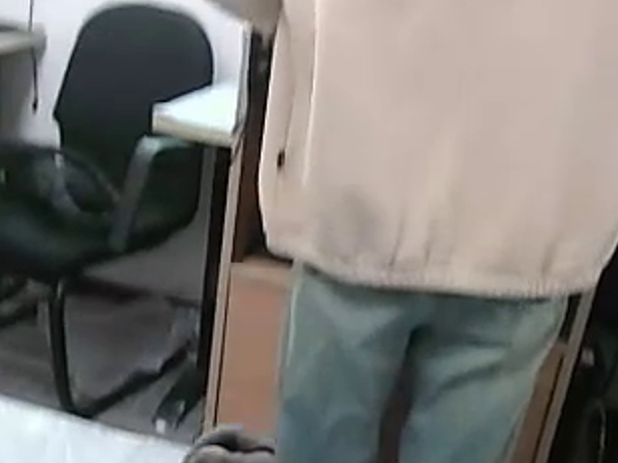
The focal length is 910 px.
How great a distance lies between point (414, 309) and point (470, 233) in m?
0.114

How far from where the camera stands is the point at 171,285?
249.0cm

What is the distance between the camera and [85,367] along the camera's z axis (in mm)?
2167

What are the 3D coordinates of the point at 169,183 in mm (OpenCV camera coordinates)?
(-295, -100, 1952)

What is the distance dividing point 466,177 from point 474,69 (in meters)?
0.101

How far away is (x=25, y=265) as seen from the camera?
185.3 cm

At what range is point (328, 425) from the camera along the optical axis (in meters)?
1.030

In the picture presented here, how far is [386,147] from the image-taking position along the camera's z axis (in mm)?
879

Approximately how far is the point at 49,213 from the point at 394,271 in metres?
1.270

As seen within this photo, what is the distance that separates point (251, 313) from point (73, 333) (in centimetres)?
92.7

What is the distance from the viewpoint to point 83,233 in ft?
6.301

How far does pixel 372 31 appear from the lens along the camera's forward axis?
0.843 metres

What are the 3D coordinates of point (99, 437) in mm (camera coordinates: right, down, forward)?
(-158, 155, 678)

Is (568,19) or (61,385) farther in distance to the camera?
(61,385)

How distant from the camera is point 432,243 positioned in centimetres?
90.1

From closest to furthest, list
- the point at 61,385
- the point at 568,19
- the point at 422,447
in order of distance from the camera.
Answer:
the point at 568,19
the point at 422,447
the point at 61,385

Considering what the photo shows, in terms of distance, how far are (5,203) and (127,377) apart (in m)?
0.475

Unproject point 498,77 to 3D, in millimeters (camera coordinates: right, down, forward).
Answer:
(173, -140, 850)

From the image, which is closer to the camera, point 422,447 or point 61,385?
point 422,447

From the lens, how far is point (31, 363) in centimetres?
216.9

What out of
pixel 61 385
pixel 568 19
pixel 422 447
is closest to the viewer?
pixel 568 19

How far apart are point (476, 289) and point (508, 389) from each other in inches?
6.24
